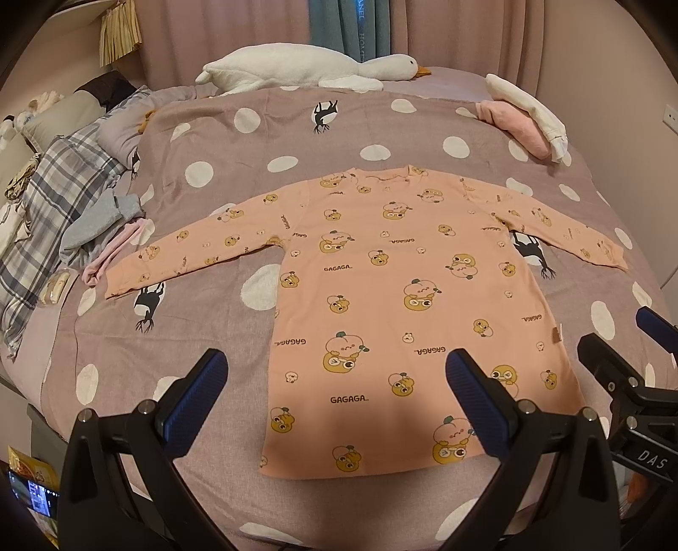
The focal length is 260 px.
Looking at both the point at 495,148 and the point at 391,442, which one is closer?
the point at 391,442

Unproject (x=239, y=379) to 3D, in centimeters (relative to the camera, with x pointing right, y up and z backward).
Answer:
(-10.5, -10.7, -24.2)

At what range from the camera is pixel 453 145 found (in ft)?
1.669

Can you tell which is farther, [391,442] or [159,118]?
[159,118]

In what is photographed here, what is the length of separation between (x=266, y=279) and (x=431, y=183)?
32.8cm

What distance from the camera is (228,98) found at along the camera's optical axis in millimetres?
498

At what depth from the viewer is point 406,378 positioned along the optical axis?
0.769 feet

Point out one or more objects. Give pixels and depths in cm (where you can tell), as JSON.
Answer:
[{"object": "grey sleeve", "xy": [106, 216]}, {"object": "peach long-sleeved shirt", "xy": [382, 276], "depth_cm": 31.4}, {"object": "mauve bedspread", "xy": [220, 140], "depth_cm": 51.1}]

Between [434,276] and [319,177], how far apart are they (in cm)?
29.4

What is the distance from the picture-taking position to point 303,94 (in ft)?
1.790

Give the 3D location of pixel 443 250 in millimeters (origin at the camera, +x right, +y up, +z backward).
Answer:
(140, 37, -333)

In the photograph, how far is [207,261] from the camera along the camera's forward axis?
0.348 meters

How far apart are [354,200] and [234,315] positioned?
0.256 metres

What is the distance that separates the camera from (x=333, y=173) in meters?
0.475

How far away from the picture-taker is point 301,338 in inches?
10.49

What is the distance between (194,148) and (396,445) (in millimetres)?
666

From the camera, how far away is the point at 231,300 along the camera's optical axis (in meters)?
0.307

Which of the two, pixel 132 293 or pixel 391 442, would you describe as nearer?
pixel 391 442
